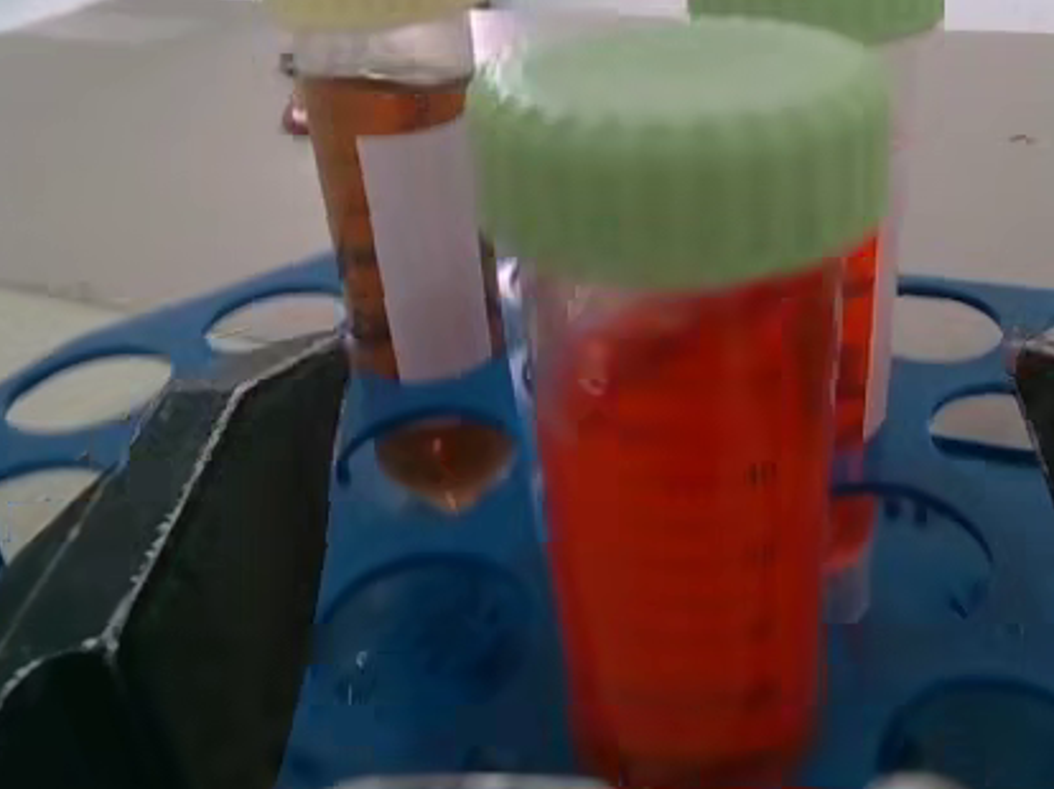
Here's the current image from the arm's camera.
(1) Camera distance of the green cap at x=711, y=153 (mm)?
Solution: 74
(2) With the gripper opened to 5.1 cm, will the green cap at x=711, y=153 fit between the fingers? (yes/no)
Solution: yes
